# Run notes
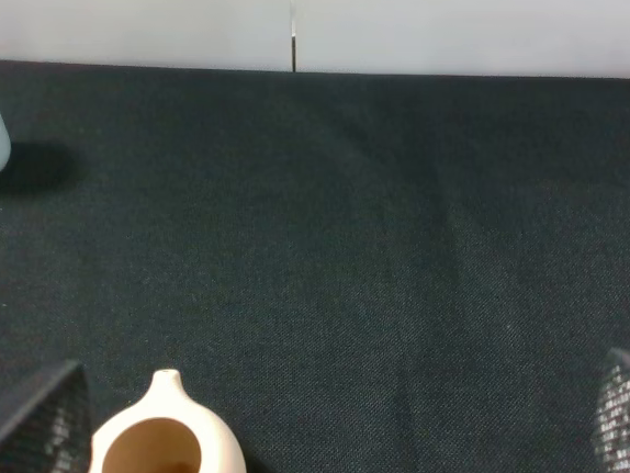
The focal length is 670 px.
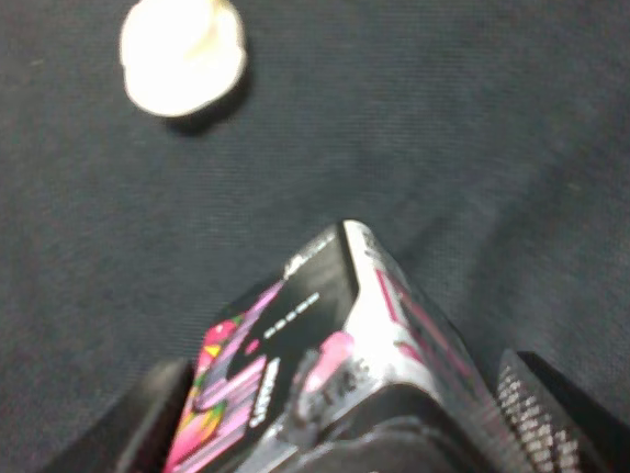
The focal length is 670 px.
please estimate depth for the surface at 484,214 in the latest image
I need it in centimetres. 27.7 cm
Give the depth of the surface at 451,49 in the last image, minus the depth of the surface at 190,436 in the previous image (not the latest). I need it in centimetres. -7.9 cm
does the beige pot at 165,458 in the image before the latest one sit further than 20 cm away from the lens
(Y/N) Y
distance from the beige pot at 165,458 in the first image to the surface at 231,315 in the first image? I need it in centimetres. 11.5 cm
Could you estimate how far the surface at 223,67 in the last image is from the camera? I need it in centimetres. 26.4 cm
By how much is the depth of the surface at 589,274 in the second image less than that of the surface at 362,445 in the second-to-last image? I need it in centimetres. 12.0 cm
